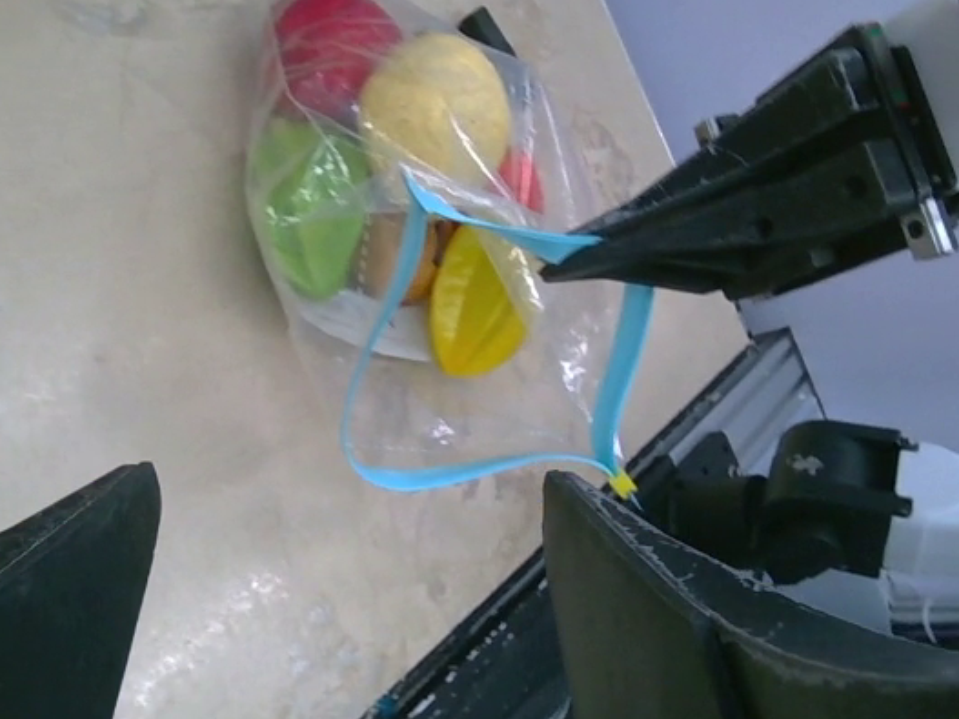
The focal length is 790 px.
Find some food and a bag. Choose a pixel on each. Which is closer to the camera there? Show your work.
Food: pixel (310, 172), depth: about 34.9 cm
Bag: pixel (481, 403), depth: about 47.6 cm
Depths: 34.9 < 47.6
Closer to the camera: food
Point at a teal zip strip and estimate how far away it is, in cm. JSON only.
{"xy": [550, 244], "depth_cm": 29.7}
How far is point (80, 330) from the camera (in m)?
0.334
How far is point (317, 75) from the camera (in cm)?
36.8
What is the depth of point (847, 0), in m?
0.627
